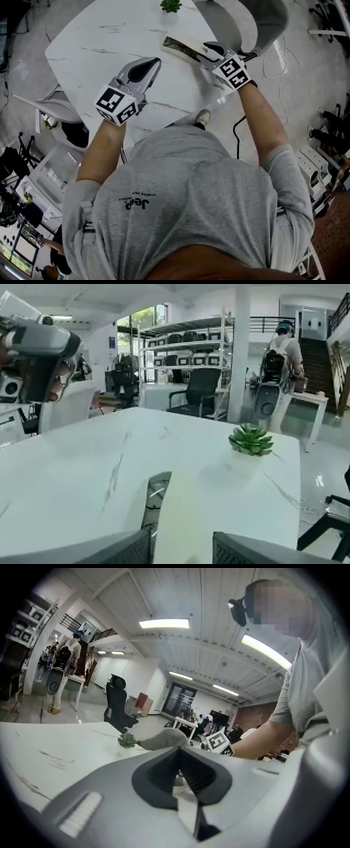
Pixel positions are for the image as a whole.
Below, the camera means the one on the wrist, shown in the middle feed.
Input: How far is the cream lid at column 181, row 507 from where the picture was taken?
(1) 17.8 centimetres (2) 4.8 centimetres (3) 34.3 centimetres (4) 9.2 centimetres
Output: (1)
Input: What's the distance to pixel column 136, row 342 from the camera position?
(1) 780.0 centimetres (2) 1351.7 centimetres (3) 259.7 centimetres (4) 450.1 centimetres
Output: (1)
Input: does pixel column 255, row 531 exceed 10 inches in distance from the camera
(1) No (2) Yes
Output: (1)
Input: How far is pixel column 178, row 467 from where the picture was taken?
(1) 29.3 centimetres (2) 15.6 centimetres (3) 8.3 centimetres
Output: (1)
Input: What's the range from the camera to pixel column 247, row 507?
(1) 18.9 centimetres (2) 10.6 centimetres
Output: (1)
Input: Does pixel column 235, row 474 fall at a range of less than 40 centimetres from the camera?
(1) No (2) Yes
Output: (2)
